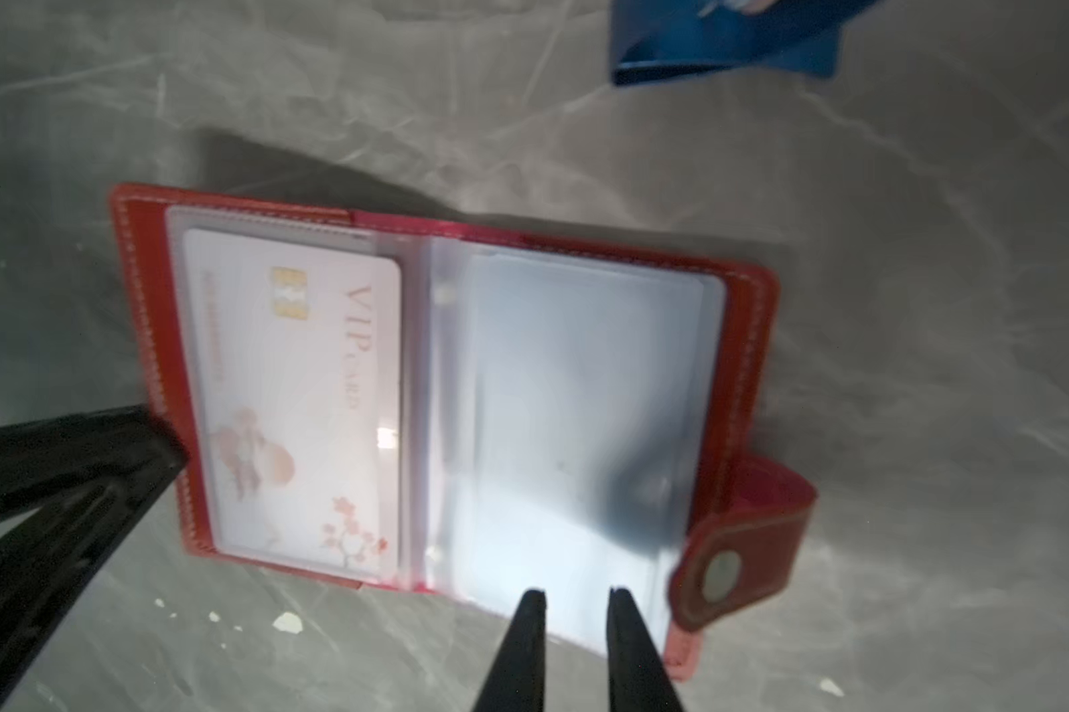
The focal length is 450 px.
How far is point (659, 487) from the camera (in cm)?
10.7
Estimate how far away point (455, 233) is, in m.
0.106
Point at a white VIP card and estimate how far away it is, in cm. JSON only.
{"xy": [290, 322], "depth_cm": 11.0}
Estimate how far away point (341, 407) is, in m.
0.115
